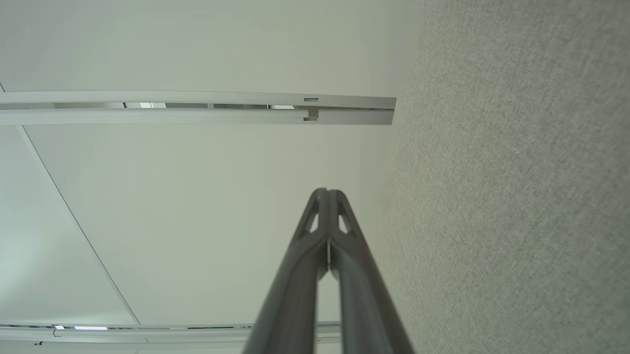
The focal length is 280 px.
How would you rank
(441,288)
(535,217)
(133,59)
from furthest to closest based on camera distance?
(133,59)
(441,288)
(535,217)

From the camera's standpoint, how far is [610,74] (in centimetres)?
11.0

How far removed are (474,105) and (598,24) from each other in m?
0.091

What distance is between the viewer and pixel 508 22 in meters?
0.168

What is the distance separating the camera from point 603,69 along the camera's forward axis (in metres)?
0.113

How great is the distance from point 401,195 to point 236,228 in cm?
42.8

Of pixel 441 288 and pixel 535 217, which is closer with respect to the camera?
pixel 535 217

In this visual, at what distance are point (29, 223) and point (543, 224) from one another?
0.951m

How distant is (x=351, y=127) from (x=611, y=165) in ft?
1.589

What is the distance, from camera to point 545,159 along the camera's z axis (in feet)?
0.474

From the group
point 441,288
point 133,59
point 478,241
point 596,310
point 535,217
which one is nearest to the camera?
point 596,310

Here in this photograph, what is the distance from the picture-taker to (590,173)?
121 millimetres

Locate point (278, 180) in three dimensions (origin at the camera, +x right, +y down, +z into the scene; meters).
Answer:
(-0.077, 0.008, 0.601)

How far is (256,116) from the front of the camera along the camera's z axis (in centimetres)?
53.7

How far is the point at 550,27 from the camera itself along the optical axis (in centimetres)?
13.9

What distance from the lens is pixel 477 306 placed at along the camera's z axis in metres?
0.206

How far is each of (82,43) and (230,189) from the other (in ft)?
1.162

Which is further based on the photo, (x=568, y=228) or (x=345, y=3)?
(x=345, y=3)

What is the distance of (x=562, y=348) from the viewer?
0.451 feet

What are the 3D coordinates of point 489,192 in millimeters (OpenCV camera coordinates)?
(120, 11, 188)

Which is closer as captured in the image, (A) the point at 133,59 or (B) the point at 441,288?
(B) the point at 441,288

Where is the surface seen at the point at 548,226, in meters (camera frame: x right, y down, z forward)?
(0.124, 0.026, 0.144)

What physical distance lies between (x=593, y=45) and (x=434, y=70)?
0.524 ft
